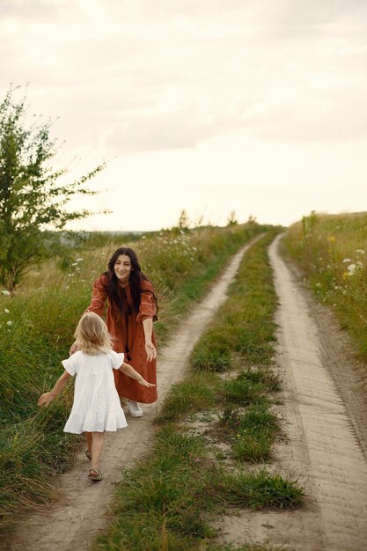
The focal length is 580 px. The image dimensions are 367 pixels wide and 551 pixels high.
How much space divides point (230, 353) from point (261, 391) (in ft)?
4.97

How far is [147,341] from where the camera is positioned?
579 cm

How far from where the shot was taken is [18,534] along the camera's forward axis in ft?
12.7

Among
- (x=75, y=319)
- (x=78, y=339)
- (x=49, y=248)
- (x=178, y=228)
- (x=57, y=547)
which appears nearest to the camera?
(x=57, y=547)

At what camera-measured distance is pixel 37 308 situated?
24.8ft

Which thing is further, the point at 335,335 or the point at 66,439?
the point at 335,335

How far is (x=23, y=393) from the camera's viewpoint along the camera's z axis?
5766 mm

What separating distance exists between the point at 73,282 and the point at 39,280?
1284 mm

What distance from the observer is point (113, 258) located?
6.14 m

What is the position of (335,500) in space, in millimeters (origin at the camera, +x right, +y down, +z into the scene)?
(1107, 1634, 4242)

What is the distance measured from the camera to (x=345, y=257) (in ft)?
43.8

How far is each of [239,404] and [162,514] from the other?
8.09ft

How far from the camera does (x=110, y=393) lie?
4.76 metres

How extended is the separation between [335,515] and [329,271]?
10.6 m

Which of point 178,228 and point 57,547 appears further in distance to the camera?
point 178,228

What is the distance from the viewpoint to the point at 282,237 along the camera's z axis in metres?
39.5

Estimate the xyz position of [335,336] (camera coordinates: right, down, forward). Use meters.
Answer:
(2.55, 1.03, 9.79)

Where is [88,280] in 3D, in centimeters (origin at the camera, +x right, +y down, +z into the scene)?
(-158, 8, 968)

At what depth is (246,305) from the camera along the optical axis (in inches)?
446

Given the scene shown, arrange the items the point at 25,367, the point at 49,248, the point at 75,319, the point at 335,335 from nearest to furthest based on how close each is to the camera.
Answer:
the point at 25,367
the point at 75,319
the point at 335,335
the point at 49,248

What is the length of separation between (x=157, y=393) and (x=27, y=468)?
8.38 ft

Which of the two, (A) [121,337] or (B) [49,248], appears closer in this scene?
(A) [121,337]

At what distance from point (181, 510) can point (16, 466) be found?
4.62 ft
